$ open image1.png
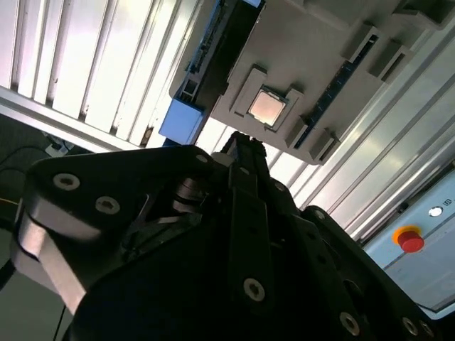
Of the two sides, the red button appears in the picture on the right.
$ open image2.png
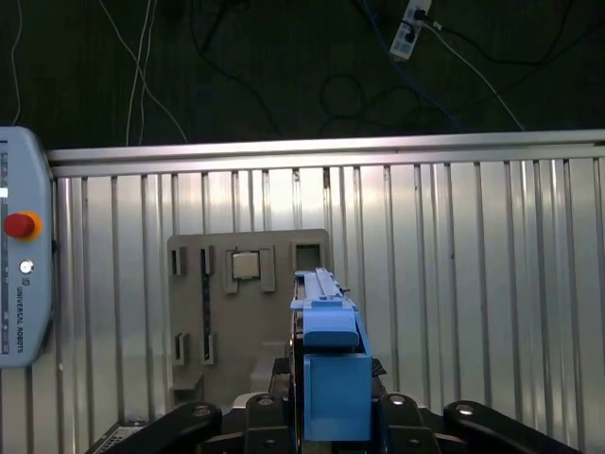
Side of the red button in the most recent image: left.
